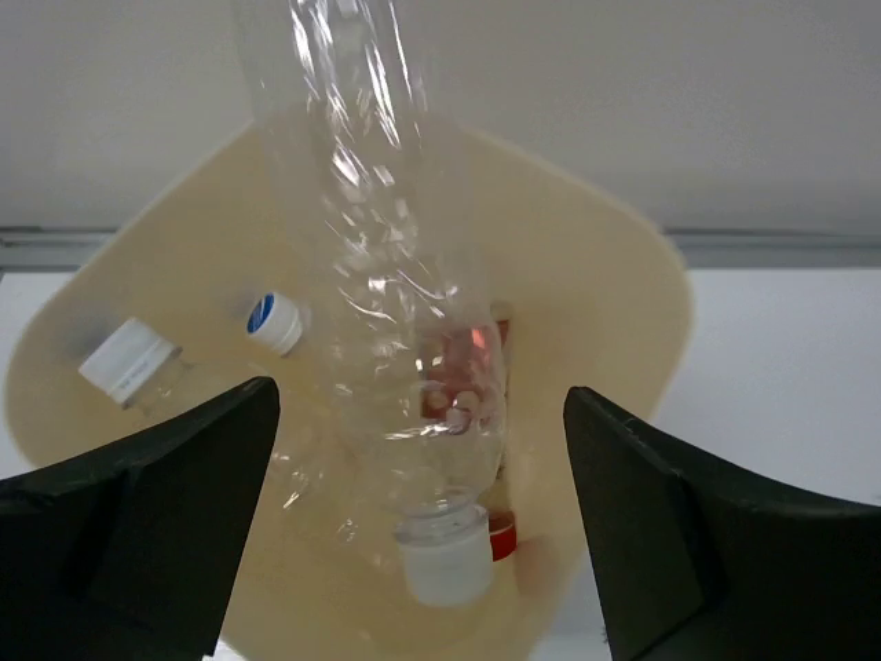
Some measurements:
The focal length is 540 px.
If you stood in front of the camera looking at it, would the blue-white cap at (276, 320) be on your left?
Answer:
no
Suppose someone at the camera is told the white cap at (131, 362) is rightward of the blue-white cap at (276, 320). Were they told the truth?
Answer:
no
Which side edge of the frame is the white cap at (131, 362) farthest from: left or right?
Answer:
right
